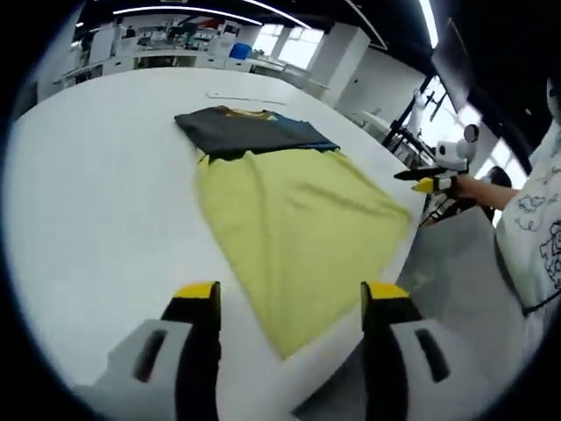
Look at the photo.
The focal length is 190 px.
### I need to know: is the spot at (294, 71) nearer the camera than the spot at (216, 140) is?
No

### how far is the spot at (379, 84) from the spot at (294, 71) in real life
About 299.1 cm

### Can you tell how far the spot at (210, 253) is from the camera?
About 15.1 cm

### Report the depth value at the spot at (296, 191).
About 25.4 cm

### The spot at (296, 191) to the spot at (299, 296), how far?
About 14.2 cm

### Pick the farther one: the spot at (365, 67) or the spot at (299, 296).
The spot at (365, 67)

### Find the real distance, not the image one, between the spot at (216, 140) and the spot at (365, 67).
About 557.8 cm

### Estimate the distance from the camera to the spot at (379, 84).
About 369.5 cm

